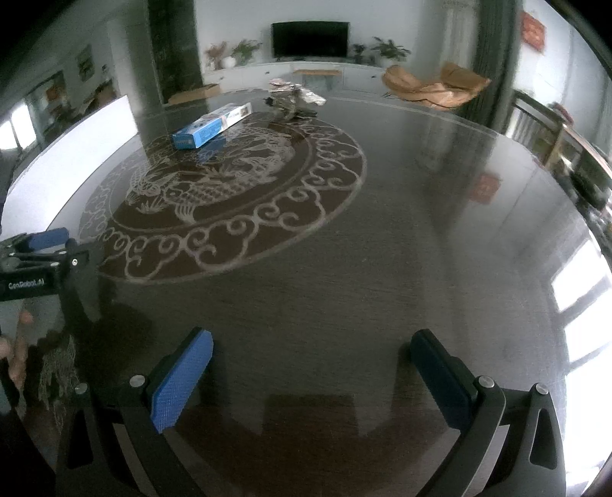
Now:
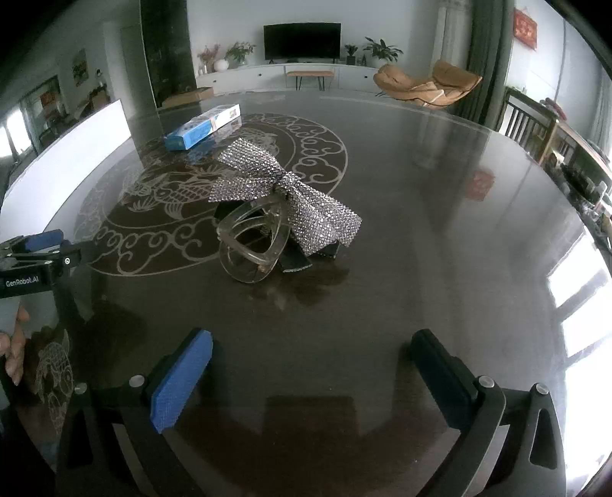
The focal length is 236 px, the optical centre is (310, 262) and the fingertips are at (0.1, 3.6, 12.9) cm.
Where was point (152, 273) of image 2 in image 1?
[163, 279]
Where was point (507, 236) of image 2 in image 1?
[511, 240]
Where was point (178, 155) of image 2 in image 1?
[187, 153]
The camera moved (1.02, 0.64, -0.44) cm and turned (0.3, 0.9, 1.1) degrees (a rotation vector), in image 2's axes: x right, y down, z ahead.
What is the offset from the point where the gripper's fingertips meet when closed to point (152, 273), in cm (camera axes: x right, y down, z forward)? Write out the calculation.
Match in image 1: (163, 279)
Lens distortion: too large to triangulate
Depth by eye: about 13.0 cm
Right of the camera: about -10.4 cm
Down from the camera: about 0.7 cm
From the fingertips = (right, down, depth) - fingertips = (-10.4, 0.7, 13.0) - (0.1, 3.6, 12.9) = (-10.5, -2.9, 0.1) cm
Between the fingers? no
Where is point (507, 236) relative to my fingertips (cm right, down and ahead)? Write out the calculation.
Match in image 1: (511, 240)
Lens distortion: too large to triangulate
Depth by eye: about 15.2 cm
Right of the camera: about 17.4 cm
Down from the camera: about -2.3 cm
From the fingertips = (right, down, depth) - fingertips = (17.4, -2.3, 15.2) - (0.1, 3.6, 12.9) = (17.3, -5.9, 2.3) cm
Between the fingers? no
